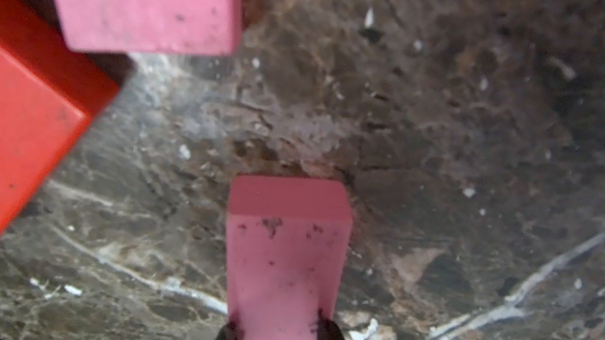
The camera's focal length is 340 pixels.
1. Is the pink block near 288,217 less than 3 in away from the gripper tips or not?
Yes.
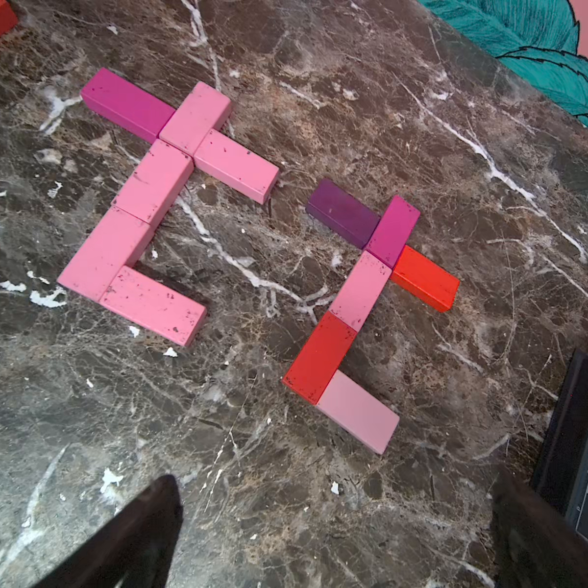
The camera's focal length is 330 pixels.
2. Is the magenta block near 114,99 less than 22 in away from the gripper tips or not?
Yes.
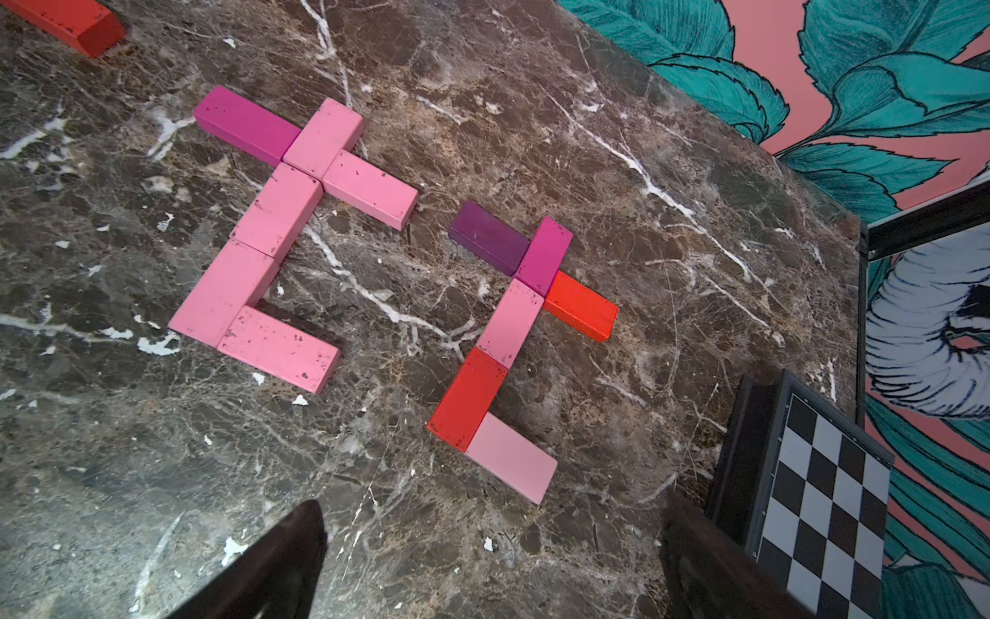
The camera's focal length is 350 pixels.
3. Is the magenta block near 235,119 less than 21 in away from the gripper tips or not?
Yes.
